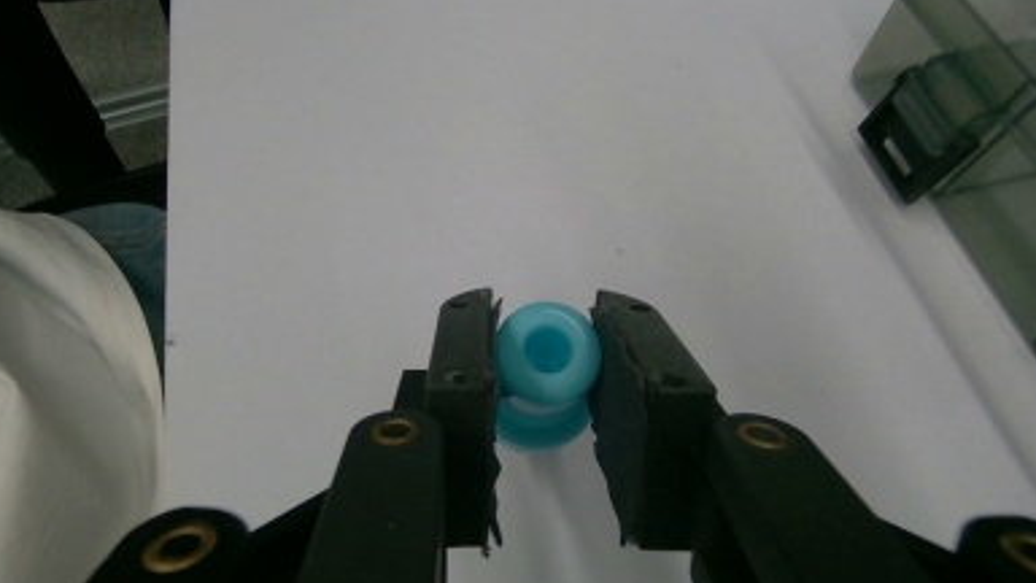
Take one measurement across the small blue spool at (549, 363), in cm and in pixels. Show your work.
Actual size ≈ 2.5 cm
Endpoints: (549, 303), (549, 449)
Size in the image = 449 − 303 = 146 px
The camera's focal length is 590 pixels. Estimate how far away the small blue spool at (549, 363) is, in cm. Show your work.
Depth = focal length × actual size / size in the image = 590 × 2.5 / 146 = 10.1 cm
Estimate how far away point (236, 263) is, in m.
0.174
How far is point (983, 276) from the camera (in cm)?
15.1
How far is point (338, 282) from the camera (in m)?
0.168
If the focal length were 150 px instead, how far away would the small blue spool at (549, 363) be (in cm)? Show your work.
Depth = focal length × actual size / size in the image = 150 × 2.5 / 146 = 2.6 cm
